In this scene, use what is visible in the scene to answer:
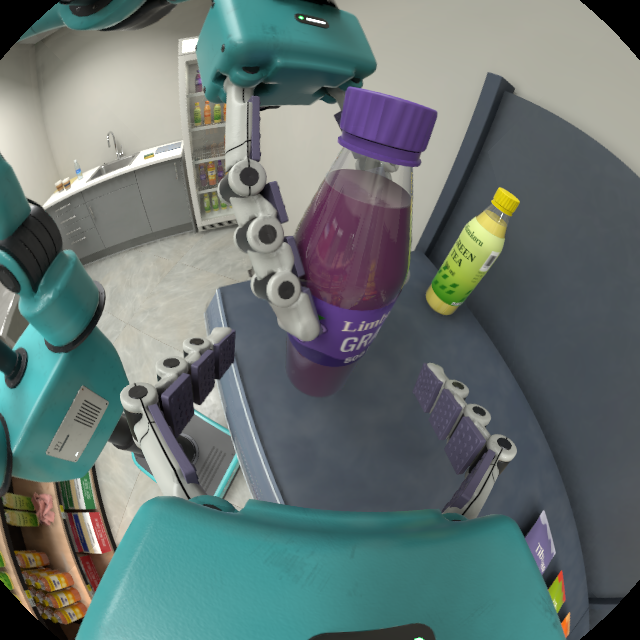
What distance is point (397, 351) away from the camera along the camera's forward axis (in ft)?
1.07

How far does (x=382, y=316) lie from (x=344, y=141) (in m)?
0.08

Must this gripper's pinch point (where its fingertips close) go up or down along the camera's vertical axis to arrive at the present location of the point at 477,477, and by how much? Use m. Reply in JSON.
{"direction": "down", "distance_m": 0.026}

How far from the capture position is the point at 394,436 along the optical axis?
258 mm

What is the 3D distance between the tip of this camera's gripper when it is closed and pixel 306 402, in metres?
0.14

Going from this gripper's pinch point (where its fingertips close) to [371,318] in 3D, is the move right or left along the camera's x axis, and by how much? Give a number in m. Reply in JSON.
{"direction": "right", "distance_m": 0.019}

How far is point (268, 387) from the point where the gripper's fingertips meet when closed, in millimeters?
152

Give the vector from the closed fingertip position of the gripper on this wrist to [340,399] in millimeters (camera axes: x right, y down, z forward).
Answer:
(18, 66, 131)

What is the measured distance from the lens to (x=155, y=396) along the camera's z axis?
7.1cm

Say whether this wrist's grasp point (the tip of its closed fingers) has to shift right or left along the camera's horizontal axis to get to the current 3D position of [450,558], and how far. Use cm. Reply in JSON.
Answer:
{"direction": "right", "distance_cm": 1.8}

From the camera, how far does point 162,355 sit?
1.51 meters

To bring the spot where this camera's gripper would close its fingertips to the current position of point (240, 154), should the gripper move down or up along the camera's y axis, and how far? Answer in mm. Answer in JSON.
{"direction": "up", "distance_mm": 91}

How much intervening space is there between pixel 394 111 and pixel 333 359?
5.10 inches

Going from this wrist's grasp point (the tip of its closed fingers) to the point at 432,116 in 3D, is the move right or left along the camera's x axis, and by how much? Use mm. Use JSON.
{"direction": "right", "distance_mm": 30}

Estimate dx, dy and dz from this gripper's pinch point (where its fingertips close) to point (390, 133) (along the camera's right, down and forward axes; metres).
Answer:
(0.016, -0.084, -0.088)

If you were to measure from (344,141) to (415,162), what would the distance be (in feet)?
0.09

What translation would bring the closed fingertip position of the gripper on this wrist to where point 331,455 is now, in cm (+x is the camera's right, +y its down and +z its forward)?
(0.7, 11.9, 9.2)

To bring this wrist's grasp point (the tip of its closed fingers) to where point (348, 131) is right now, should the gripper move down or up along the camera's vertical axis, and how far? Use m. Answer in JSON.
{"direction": "up", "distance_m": 0.089}

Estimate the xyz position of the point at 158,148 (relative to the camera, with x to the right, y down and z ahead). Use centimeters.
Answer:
(-160.7, -170.7, 168.2)

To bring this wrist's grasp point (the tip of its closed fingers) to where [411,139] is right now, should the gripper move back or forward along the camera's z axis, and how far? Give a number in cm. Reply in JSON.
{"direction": "back", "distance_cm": 8.7}
